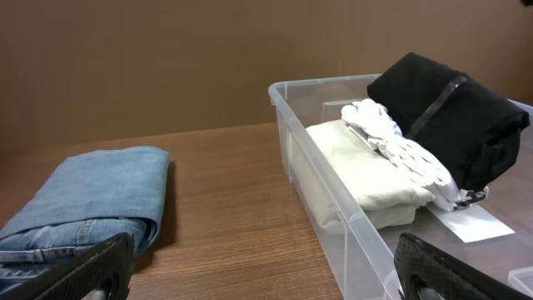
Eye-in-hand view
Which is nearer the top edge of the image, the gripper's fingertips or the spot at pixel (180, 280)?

The gripper's fingertips

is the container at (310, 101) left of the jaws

Nope

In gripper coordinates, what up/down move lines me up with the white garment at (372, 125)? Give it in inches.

Down: 2.5 inches

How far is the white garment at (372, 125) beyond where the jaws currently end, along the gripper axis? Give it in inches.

11.3 inches

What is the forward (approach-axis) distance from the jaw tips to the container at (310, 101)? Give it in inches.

14.3 inches

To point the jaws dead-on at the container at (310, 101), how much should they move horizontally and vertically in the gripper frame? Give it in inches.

Right: 2.7 inches, down: 2.0 inches

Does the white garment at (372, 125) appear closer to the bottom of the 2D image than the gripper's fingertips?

Nope

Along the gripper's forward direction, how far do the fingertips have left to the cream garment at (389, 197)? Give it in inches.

6.6 inches

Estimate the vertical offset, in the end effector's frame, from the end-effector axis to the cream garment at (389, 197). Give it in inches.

Down: 3.9 inches

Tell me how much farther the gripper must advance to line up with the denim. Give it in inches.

7.8 inches

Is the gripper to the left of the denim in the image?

Nope

